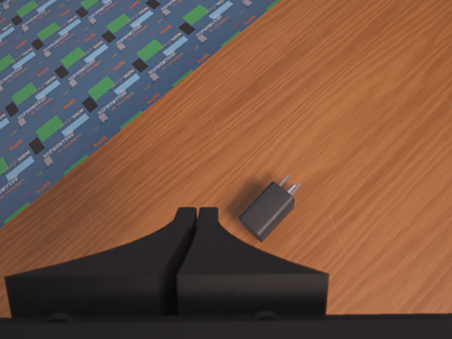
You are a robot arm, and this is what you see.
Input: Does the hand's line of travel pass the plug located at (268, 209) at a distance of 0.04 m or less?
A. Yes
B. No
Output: B. No
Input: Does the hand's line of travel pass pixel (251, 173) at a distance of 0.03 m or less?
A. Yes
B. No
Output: B. No
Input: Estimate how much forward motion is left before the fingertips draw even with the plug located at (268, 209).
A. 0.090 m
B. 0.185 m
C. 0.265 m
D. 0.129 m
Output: D. 0.129 m
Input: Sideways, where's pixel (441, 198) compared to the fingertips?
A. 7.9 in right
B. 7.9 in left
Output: A. 7.9 in right
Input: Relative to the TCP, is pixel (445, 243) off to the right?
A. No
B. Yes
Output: B. Yes
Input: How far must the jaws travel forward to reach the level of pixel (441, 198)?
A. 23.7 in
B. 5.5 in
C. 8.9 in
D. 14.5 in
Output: B. 5.5 in
